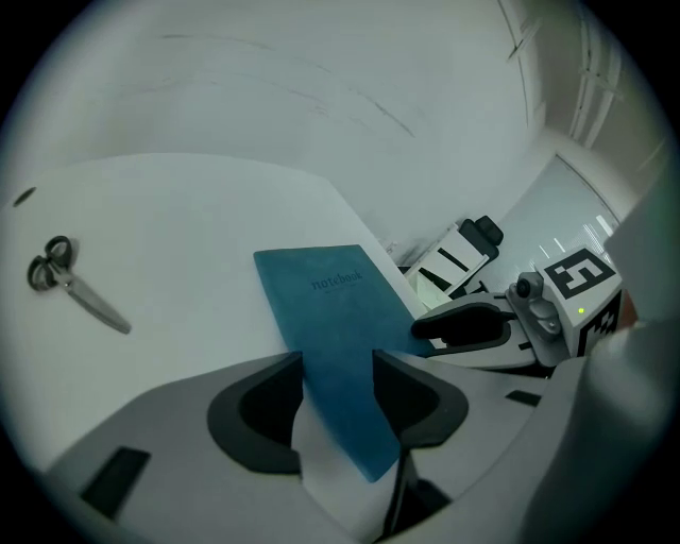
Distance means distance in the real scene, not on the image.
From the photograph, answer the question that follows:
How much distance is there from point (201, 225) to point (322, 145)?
580 millimetres

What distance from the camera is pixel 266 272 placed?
14.2 cm

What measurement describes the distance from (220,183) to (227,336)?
9.72 inches

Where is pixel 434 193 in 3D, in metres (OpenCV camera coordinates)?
(0.687, -0.578, 0.988)

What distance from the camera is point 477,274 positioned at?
5.131 ft

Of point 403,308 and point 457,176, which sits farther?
point 457,176

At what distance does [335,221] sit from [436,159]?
94.5cm

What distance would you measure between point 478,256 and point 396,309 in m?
0.88

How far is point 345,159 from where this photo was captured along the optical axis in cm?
59.8

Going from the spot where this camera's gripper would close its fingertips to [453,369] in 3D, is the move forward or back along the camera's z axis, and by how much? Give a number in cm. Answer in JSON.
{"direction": "back", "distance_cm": 5.4}

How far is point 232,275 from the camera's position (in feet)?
0.42

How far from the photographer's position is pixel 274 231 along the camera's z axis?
19.2 cm

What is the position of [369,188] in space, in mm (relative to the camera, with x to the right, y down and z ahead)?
(160, -445, 771)

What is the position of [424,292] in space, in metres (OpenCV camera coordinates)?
(0.440, 0.096, 0.763)

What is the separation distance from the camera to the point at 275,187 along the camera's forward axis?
27.0 cm

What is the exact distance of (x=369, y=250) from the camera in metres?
0.27

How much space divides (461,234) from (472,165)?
78.5cm

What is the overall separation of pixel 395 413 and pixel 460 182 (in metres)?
1.53

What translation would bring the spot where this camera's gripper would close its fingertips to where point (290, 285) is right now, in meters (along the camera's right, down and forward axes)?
(-0.051, -0.043, 0.029)

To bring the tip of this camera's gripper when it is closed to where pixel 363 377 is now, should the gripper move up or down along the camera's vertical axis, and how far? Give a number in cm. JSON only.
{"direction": "down", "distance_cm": 2.5}

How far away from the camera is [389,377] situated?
73 millimetres

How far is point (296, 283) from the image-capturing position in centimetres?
13.5

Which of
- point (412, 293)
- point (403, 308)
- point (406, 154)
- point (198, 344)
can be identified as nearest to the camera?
point (198, 344)

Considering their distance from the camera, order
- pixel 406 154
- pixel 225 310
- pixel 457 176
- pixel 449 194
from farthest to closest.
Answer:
pixel 449 194 → pixel 457 176 → pixel 406 154 → pixel 225 310

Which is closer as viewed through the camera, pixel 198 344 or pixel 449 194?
pixel 198 344

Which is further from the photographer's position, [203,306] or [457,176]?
[457,176]

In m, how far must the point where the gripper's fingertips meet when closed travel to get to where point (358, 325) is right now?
0.02
